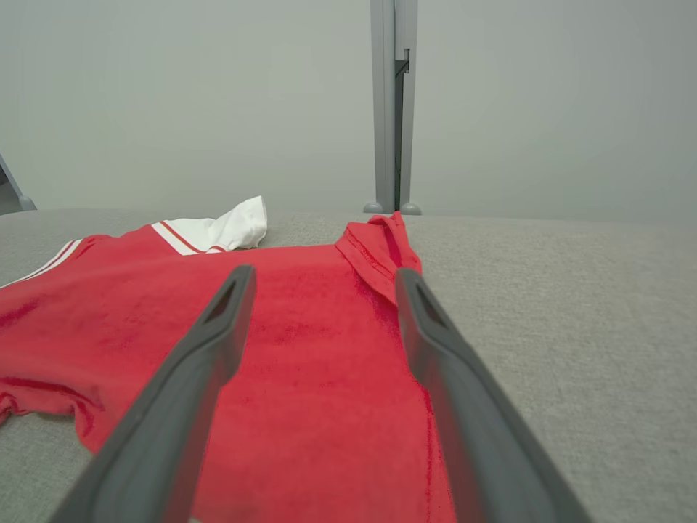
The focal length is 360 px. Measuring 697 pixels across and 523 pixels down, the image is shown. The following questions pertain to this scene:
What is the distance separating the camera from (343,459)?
156 millimetres

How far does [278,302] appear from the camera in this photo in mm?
228

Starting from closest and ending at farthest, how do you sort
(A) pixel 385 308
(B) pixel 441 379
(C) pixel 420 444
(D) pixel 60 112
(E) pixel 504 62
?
(B) pixel 441 379 < (C) pixel 420 444 < (A) pixel 385 308 < (E) pixel 504 62 < (D) pixel 60 112

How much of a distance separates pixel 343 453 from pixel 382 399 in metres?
0.035

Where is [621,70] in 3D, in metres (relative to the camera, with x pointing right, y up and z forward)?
(0.373, 0.261, 0.485)

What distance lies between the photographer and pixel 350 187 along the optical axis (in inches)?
26.52

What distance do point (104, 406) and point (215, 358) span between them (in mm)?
147

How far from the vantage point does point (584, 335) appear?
22.0cm

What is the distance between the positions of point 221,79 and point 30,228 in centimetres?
38.4

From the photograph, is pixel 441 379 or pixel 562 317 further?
pixel 562 317

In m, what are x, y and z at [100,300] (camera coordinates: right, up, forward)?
(-0.163, -0.026, 0.222)

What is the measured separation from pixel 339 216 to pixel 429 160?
0.956 feet

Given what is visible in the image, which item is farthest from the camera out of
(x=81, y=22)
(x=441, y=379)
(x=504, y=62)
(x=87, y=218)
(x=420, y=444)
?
(x=81, y=22)

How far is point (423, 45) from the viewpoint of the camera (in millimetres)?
520

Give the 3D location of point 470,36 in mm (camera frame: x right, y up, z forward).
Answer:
(172, 319, 501)

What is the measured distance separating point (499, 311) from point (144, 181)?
2.623 ft

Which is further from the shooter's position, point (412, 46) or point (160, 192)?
point (160, 192)

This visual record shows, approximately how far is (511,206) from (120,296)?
0.602m

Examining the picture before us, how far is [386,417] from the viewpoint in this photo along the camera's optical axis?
175 mm

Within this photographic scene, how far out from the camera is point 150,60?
615mm

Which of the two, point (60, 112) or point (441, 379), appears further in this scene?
point (60, 112)

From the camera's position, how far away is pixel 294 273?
24.5 centimetres

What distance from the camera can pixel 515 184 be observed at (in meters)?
0.603
